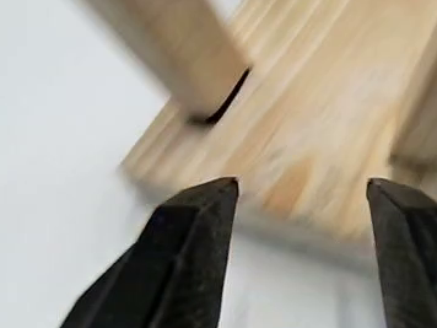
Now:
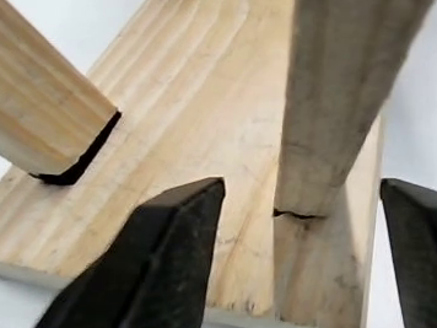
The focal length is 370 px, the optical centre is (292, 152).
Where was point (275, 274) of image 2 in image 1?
hidden
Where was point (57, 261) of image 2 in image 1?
hidden
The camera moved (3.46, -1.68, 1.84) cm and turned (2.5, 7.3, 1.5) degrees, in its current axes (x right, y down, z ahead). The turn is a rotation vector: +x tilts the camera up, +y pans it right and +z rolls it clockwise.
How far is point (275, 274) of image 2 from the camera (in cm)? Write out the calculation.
In image 1: hidden, so can't triangulate
Estimated depth ≈ 11.4 cm
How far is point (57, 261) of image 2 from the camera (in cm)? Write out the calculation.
In image 1: hidden, so can't triangulate
Estimated depth ≈ 12.4 cm
